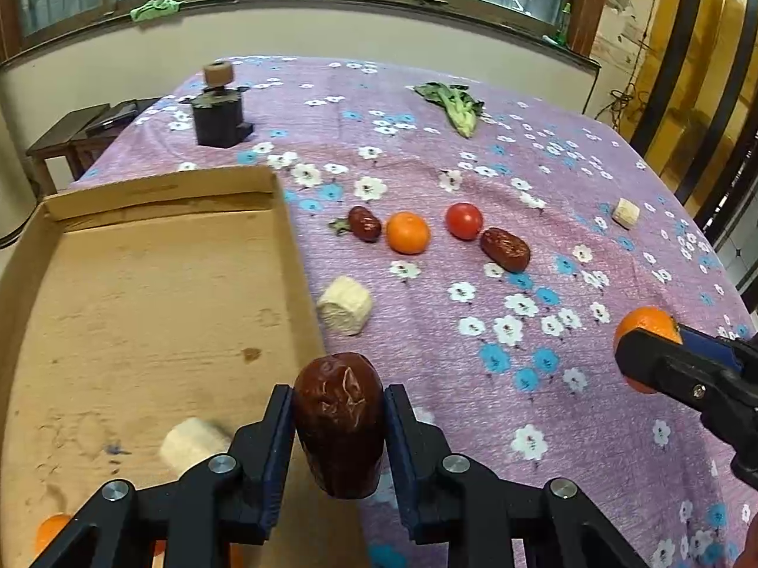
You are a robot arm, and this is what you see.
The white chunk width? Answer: 0.030m
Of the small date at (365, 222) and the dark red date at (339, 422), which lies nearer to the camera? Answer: the dark red date
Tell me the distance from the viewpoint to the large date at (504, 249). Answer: 0.256m
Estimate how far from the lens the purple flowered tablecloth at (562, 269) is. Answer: 0.269m
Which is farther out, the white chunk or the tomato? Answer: the tomato
